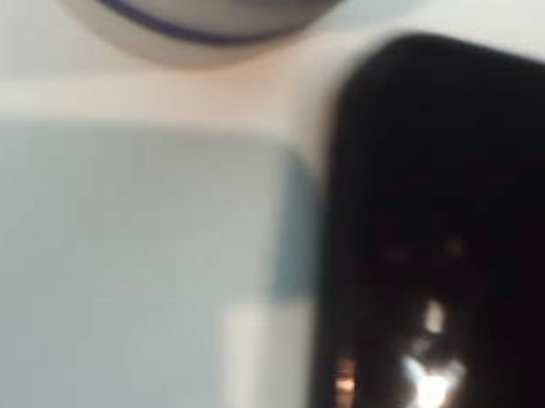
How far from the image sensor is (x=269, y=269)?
114mm

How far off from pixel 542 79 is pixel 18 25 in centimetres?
7.9

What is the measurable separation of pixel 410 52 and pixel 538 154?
2.6cm

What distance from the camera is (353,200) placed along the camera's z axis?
11.3cm

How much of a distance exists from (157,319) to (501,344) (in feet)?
0.16

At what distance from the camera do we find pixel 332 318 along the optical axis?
0.11 metres

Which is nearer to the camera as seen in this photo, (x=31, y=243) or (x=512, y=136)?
(x=31, y=243)

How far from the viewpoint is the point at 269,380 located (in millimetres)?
111

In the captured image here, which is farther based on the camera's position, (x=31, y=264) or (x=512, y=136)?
(x=512, y=136)

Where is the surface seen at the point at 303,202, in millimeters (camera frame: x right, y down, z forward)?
(5, 0, 117)

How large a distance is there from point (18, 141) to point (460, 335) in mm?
65

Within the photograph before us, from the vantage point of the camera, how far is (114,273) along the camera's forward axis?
10.6 centimetres

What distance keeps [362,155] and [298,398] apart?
3.5 cm

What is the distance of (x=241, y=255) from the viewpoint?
0.369 feet

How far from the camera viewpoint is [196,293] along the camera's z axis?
109 millimetres

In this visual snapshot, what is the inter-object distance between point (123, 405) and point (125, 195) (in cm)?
2.7

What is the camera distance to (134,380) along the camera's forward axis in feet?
0.34

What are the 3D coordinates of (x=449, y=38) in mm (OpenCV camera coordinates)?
(28, -26, 124)

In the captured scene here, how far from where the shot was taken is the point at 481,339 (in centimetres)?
11.4

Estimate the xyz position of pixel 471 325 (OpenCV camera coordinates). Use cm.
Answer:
(2.8, 1.7, 11.4)
